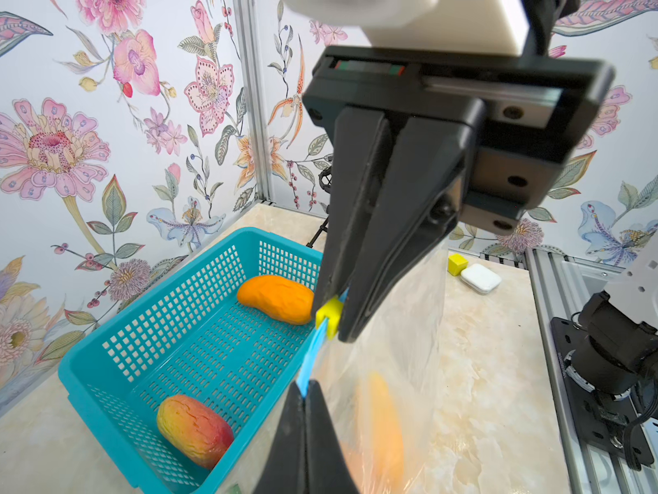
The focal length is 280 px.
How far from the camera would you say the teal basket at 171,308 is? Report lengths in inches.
~16.9 inches

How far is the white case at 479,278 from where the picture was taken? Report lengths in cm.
~58.5 centimetres

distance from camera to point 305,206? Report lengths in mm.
~885 millimetres

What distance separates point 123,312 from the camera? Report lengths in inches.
~14.8 inches

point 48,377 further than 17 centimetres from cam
yes

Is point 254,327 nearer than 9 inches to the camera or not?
no

